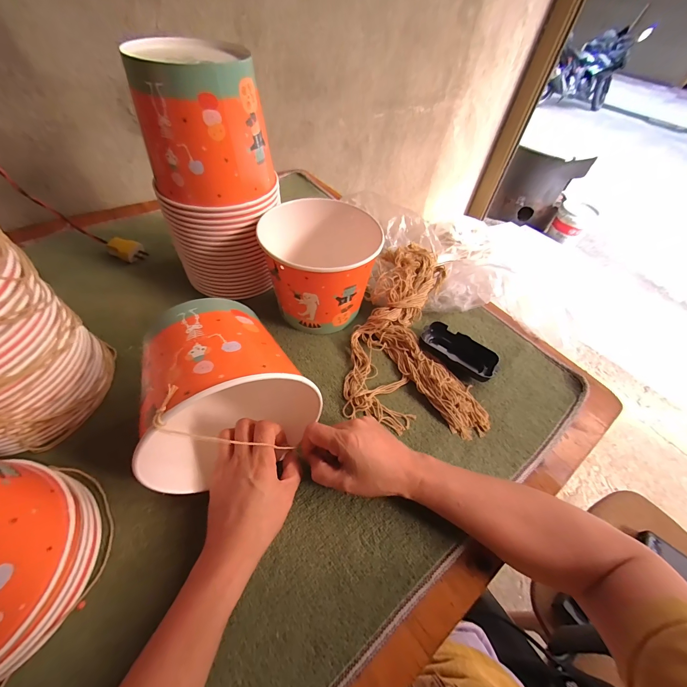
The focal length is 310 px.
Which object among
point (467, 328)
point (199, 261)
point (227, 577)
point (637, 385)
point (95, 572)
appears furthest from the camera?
point (637, 385)

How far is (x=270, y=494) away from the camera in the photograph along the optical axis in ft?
0.948

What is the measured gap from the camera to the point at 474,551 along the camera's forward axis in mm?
320

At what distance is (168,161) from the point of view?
0.351 m

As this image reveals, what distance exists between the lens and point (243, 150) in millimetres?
364

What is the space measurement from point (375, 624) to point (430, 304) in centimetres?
40.7

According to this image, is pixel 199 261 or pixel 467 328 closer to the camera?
pixel 199 261

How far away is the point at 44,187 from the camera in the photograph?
1.828 feet

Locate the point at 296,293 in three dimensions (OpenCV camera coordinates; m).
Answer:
(-0.061, -0.065, 0.403)

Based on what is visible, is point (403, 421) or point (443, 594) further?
point (403, 421)

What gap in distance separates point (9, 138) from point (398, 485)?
2.549ft

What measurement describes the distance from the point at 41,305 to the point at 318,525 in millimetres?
350

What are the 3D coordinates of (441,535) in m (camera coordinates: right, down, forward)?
(0.103, 0.200, 0.322)

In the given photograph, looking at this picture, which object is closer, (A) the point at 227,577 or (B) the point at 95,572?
(A) the point at 227,577

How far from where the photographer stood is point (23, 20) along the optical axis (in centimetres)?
43.8

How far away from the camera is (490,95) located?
1.107 m

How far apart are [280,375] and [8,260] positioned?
26.4 centimetres

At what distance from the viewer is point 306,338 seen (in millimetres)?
462

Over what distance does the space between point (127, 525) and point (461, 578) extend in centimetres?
33.6

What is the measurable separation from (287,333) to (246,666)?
1.153 feet

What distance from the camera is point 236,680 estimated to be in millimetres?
248

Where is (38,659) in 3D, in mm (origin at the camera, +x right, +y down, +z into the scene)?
(-243, 252, 247)

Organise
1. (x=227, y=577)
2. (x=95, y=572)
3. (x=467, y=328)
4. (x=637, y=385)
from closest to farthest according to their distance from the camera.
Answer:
(x=227, y=577) < (x=95, y=572) < (x=467, y=328) < (x=637, y=385)
